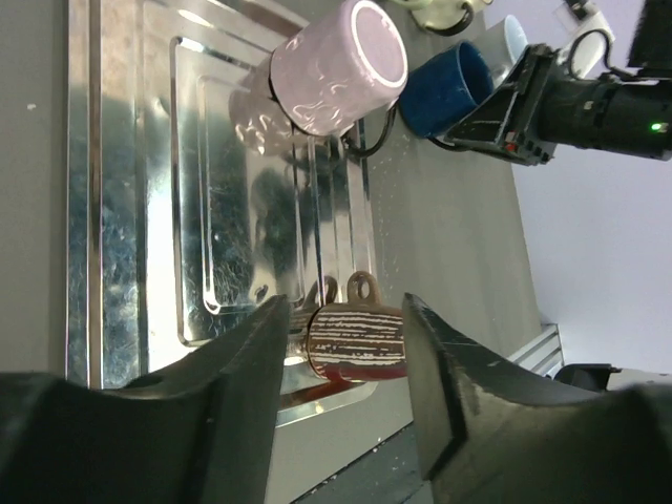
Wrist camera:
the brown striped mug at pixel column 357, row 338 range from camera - 0.31 m.
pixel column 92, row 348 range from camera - 0.22 m.
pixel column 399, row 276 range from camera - 0.44 m.
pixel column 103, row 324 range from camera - 0.23 m.
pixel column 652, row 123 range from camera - 0.32 m.
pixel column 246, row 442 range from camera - 0.09 m.
